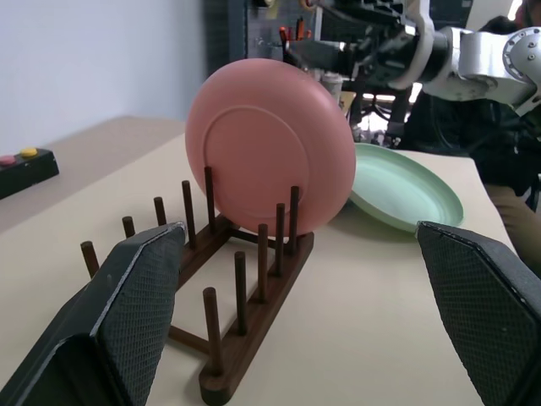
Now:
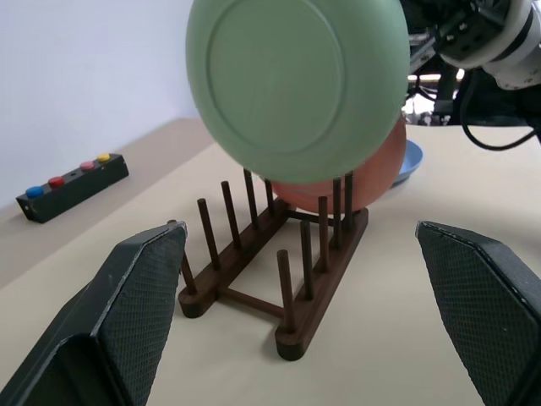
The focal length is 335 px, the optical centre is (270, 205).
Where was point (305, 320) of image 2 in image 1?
[235, 359]
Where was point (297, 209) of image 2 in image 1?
[240, 228]
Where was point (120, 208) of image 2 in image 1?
[42, 212]
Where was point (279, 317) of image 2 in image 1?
[206, 354]
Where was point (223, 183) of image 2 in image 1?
[157, 200]
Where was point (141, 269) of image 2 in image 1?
on the gripper
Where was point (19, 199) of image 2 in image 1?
out of view
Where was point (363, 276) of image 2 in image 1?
[302, 306]
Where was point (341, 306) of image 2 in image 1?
[276, 341]
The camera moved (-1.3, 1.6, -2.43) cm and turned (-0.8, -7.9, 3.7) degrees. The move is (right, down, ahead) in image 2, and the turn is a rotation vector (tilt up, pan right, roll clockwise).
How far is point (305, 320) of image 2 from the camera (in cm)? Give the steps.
In image 1: (235, 359)
Lens distortion: small
With the camera's turn undone = (235, 359) rotated by (0.8, 7.9, -3.7) degrees = (291, 353)
Shift in y = 353 − 320 = 33 px
Pixels from centre = 353 − 205 = 148 px
Depth = (focal length × move down − pixels from centre × move ahead) ÷ shift = (335 × 1.6 − 148 × (-2.43)) ÷ 33 = (536 − (-359.64)) ÷ 33 = 895.64 ÷ 33 = 27.1 cm
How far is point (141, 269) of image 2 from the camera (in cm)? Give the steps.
In image 1: it moves with the camera, so can't triangulate
Depth ≈ 7.2 cm
